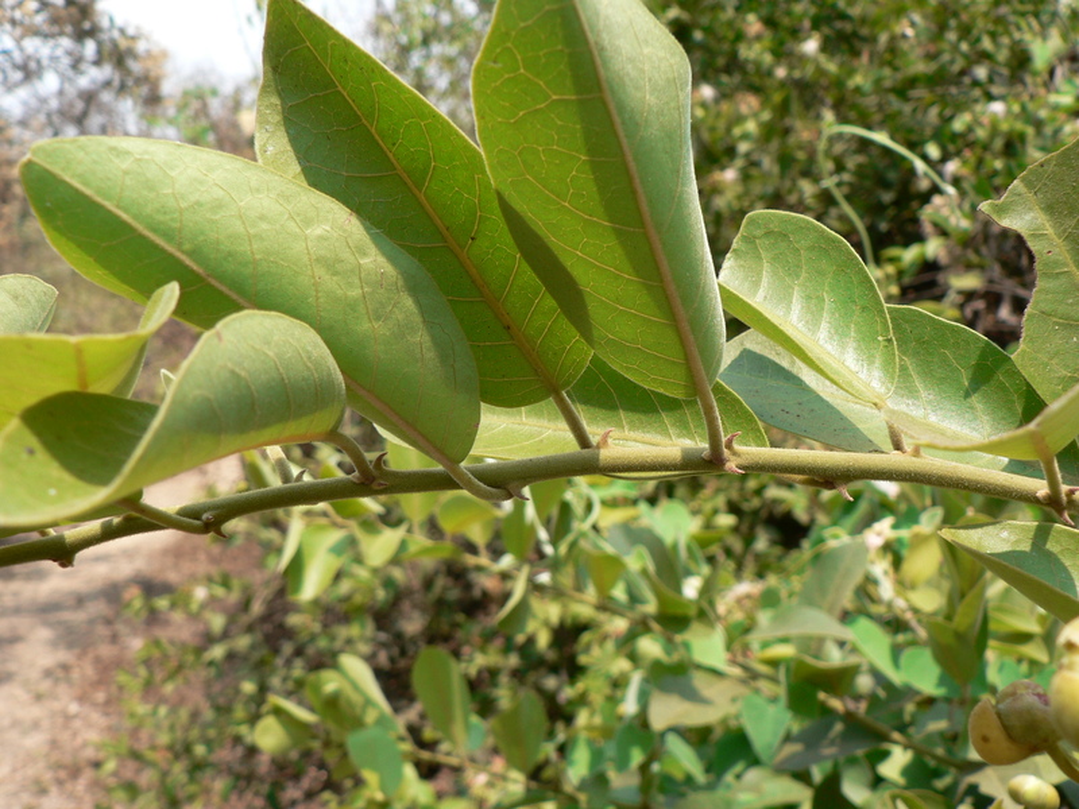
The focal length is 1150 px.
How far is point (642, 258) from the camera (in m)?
0.190
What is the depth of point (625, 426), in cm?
23.6
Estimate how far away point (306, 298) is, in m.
0.182
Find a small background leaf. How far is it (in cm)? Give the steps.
Pixel: (443, 695)
Endpoints: (426, 646), (463, 751)
Span in the image = √((463 - 426)² + (751 - 646)²) = 111 px
Actual span ≈ 5.3 cm
Distance = focal length × actual span / span in the image = 1150 × 5.3 / 111 = 54.9 cm
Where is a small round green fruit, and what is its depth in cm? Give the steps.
Pixel: (994, 736)
Endpoints: (973, 711), (1014, 763)
Span in the image = √((1014 - 973)² + (763 - 711)²) = 66 px
Actual span ≈ 1.1 cm
Distance = focal length × actual span / span in the image = 1150 × 1.1 / 66 = 19.2 cm
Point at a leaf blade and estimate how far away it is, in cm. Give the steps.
Pixel: (263, 267)
Endpoints: (37, 146), (478, 384)
Span in the image = √((478 - 37)² + (384 - 146)²) = 501 px
Actual span ≈ 7.8 cm
Distance = focal length × actual span / span in the image = 1150 × 7.8 / 501 = 17.9 cm
